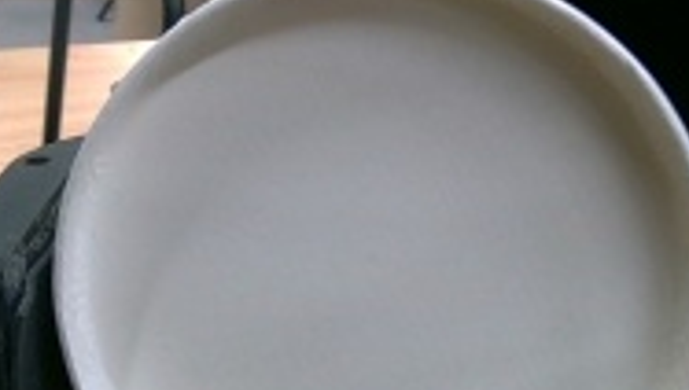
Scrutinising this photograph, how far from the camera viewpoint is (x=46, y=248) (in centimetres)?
8.0

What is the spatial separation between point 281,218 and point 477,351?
2.3 centimetres

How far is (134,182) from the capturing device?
0.079 metres

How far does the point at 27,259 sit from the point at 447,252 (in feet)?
0.136

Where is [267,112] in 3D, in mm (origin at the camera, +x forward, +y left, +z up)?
(79, 8, 8)

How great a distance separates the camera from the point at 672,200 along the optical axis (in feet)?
0.255

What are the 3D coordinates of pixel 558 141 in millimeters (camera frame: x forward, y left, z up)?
(80, -21, 5)

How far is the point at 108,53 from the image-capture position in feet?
1.721

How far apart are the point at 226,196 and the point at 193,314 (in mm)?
12

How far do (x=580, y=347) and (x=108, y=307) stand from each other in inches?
1.83

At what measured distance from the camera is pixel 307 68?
0.079 meters

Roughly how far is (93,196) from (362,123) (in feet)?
0.091

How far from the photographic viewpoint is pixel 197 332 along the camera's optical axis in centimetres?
8.0

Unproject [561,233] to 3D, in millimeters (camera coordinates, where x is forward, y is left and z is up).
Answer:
(80, -21, -4)

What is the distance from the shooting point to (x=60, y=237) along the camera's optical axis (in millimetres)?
77

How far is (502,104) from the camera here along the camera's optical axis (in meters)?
0.080

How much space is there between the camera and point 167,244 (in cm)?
8.0
